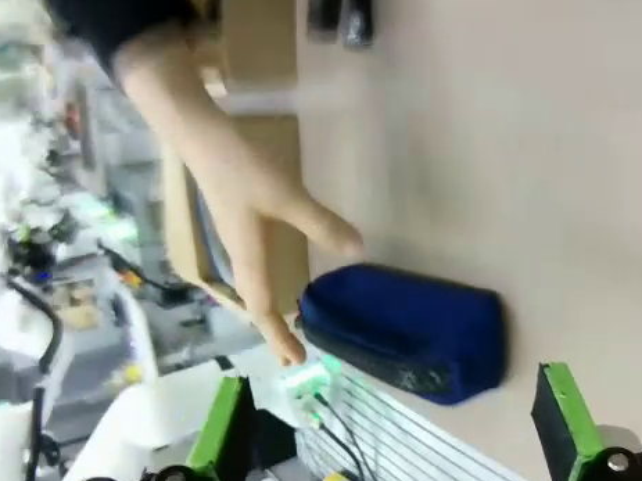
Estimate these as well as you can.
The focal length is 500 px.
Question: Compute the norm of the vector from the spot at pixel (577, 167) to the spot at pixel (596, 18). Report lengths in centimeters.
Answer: 9.7 centimeters or so.

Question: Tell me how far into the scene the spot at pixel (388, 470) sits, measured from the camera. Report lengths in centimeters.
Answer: Its depth is about 82.8 centimeters.

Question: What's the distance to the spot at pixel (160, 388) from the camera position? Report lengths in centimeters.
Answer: The camera is 78.4 centimeters from the spot at pixel (160, 388).

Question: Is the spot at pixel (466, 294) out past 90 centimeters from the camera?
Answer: nope

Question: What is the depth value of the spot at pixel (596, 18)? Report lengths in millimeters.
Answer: Looks like 254 millimeters.

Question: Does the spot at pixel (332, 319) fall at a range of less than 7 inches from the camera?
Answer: nope

